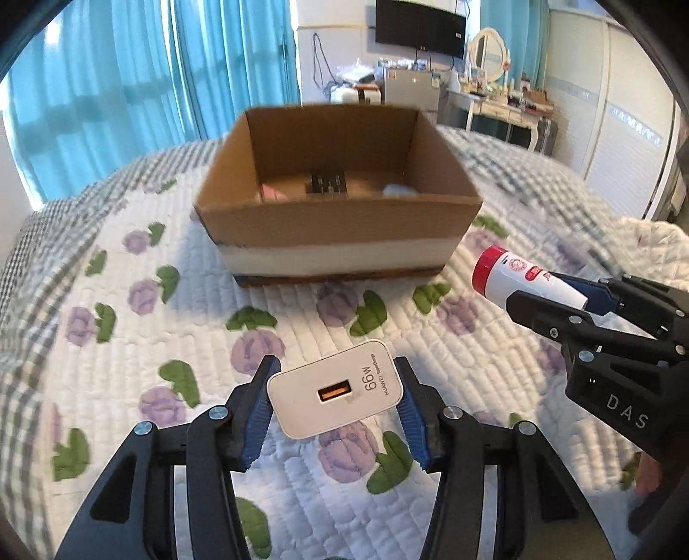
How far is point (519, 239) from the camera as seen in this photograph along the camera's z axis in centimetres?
24.7

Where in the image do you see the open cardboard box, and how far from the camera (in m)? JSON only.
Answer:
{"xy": [336, 216], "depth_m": 0.175}

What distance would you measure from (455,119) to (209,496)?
2.37 meters

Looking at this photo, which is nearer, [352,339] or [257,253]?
[257,253]

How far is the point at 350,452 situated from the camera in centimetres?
16.4

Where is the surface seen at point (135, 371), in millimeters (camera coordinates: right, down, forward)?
(-168, 64, 171)

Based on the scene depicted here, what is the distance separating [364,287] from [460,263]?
0.11 meters

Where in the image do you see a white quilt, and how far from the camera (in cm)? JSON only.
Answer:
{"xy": [142, 345], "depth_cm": 18.9}

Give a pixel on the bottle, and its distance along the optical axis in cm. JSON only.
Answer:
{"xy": [517, 276], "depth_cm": 12.6}

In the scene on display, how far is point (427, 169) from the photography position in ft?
0.88

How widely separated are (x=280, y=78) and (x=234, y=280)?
206.2cm

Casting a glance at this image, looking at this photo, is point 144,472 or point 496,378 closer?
point 144,472

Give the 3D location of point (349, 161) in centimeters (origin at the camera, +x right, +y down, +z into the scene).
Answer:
(1.9, -18.1, 32.7)

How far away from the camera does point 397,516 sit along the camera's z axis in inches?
5.17

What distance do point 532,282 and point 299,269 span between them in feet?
0.59

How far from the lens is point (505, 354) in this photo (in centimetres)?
20.0

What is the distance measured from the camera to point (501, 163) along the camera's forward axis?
12.81 inches

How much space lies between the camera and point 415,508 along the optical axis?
0.442ft

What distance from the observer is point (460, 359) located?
0.685 feet

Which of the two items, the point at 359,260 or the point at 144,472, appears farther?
the point at 359,260
